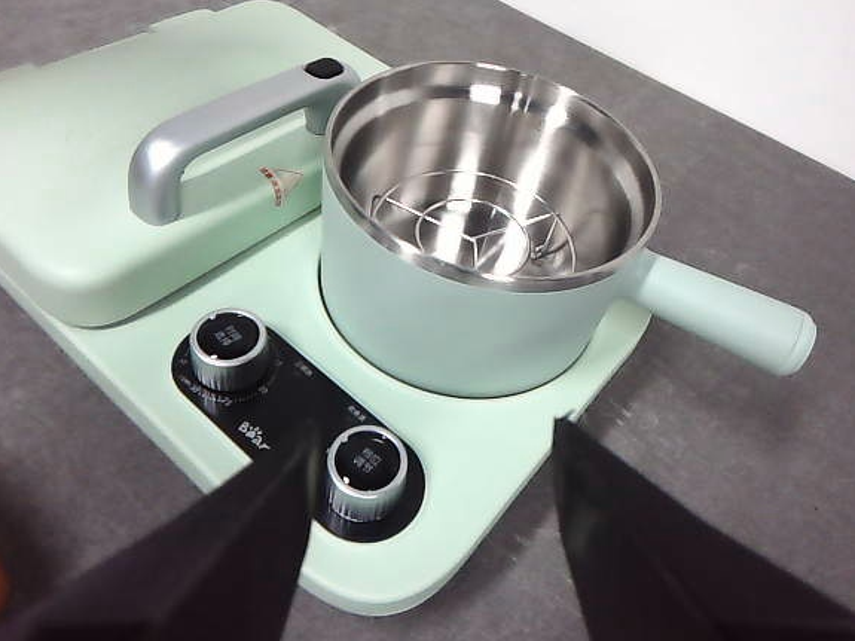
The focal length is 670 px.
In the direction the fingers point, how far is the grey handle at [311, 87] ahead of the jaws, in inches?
In the gripper's forward direction, the gap from the tips to the grey handle at [311, 87] measures 10.1 in.

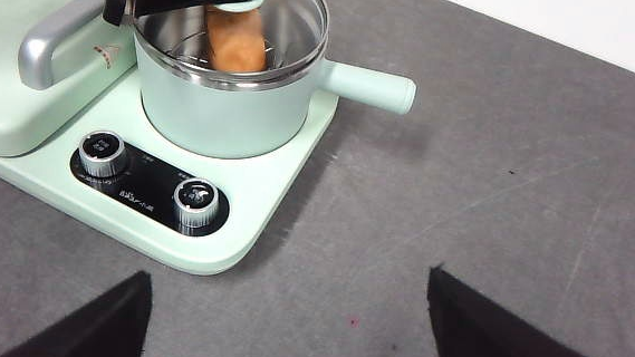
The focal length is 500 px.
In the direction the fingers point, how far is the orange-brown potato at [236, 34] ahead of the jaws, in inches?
In the gripper's forward direction, the gap from the tips to the orange-brown potato at [236, 34] measures 12.1 in.

